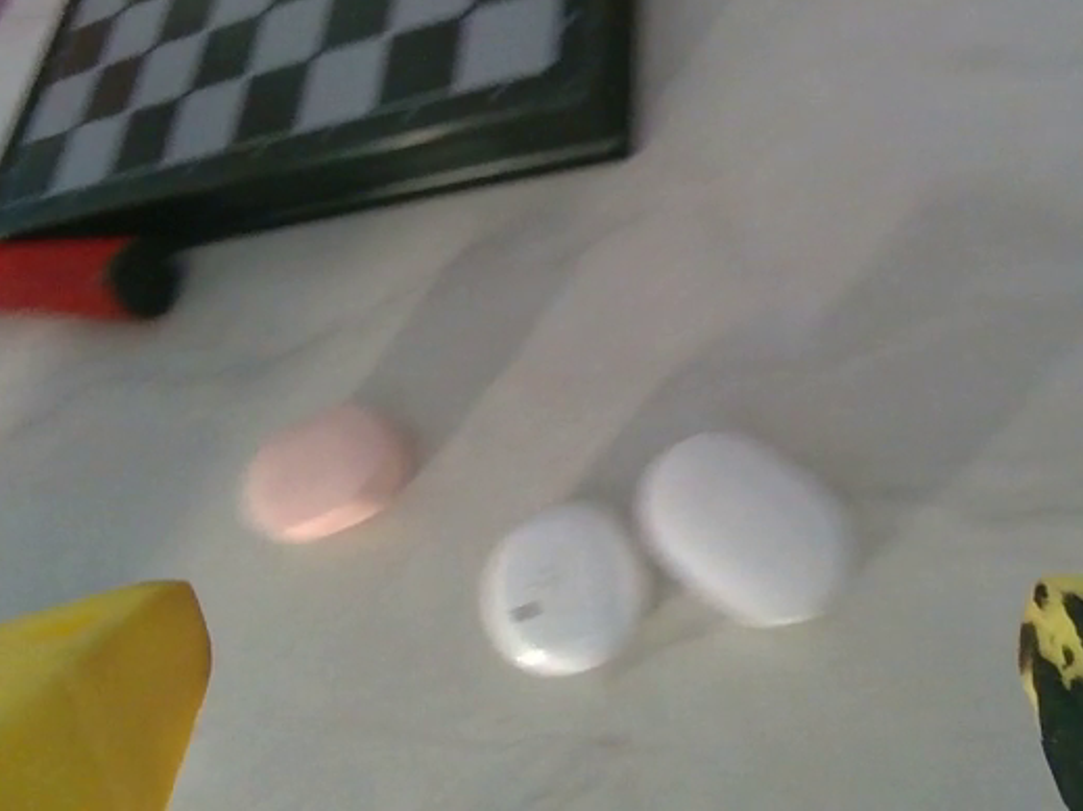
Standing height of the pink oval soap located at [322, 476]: 3cm.
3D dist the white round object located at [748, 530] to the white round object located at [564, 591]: 7cm.
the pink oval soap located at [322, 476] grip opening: 4cm.
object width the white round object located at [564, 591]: 5cm.
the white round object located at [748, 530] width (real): 6cm.
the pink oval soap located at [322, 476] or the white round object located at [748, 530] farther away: The pink oval soap.
